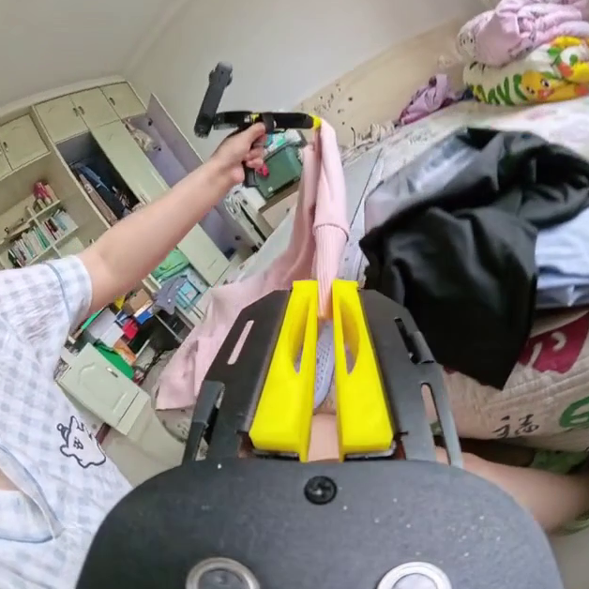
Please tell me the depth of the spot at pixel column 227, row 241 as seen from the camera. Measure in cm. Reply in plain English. Roughly 396 cm from the viewpoint.
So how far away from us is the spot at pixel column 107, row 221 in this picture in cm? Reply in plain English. That's 240 cm.
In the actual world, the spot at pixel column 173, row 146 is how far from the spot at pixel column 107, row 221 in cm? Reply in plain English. Close to 155 cm.
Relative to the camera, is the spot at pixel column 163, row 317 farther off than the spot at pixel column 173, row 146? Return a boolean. False
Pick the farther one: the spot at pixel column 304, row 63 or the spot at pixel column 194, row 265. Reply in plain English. The spot at pixel column 194, row 265 is the more distant one.
